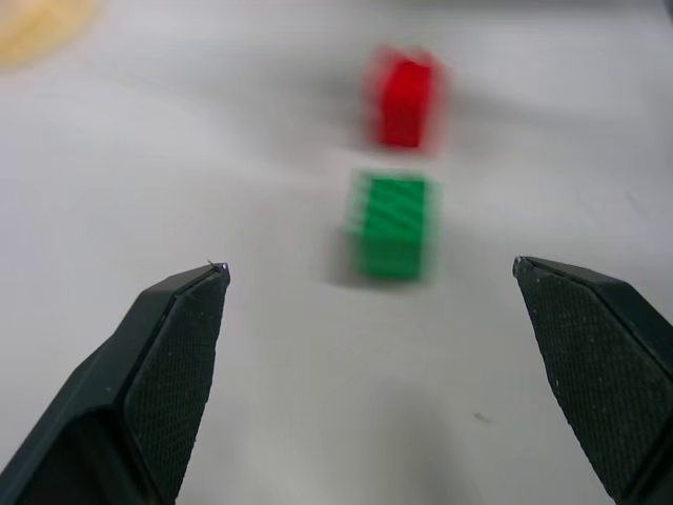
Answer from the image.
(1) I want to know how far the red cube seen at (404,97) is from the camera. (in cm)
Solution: Close to 19.3 cm.
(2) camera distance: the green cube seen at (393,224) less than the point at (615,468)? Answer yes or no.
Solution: no
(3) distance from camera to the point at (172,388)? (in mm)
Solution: I'd say 68 mm.
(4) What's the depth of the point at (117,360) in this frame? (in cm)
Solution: 6.2 cm, roughly.
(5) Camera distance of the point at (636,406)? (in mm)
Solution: Roughly 62 mm from the viewpoint.
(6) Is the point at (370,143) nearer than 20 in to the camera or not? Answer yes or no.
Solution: yes
